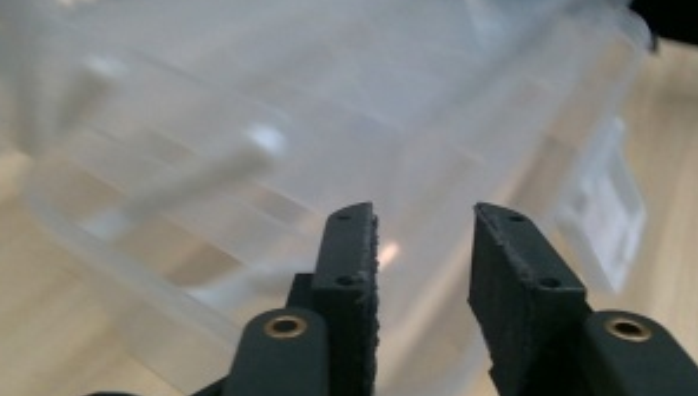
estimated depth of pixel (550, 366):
73 millimetres.
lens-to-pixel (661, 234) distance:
319 millimetres.
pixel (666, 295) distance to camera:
283 millimetres.
